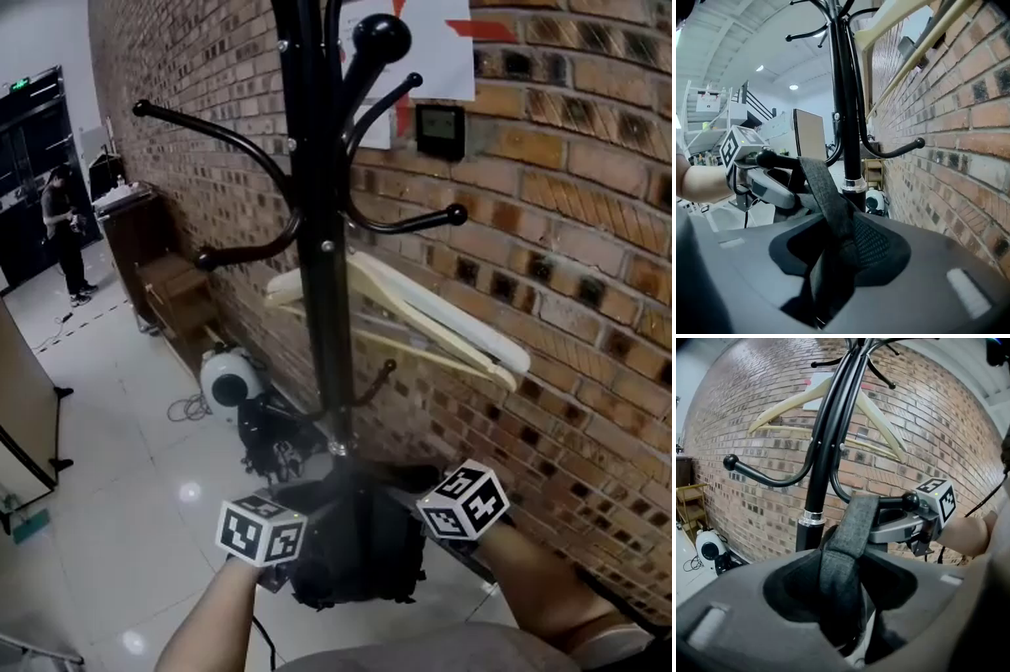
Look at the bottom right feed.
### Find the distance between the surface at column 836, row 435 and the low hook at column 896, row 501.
About 122 mm.

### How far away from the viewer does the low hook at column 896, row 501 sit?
About 98 mm.

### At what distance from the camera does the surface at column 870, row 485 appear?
About 460 mm.

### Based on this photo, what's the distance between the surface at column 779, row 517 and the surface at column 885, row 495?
About 613 mm.

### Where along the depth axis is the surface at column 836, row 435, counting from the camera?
About 126 mm.

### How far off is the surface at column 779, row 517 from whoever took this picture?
About 530 mm.

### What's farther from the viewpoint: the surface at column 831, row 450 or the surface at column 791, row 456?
The surface at column 791, row 456.

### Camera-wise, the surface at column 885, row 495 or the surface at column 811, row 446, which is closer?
The surface at column 811, row 446.

